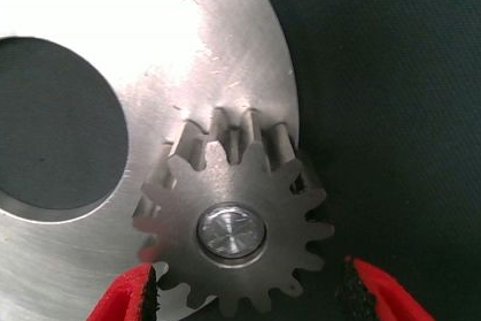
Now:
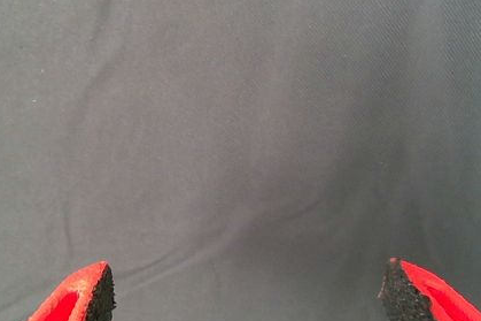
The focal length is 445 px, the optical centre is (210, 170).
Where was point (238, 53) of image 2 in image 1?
out of view
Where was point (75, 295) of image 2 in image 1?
on the gripper
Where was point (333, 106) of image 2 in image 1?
out of view
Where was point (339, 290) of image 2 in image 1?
out of view
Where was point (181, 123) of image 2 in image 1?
out of view
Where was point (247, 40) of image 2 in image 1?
out of view
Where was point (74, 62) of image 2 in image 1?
out of view
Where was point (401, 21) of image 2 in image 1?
out of view
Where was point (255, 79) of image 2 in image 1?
out of view
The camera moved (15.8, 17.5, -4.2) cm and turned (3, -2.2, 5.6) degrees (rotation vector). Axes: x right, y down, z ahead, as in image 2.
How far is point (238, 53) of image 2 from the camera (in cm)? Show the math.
Same point in image 1: out of view, so can't triangulate
Depth ≈ 19.3 cm
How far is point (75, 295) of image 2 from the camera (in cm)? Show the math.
Same point in image 1: it moves with the camera, so can't triangulate
Depth ≈ 8.3 cm
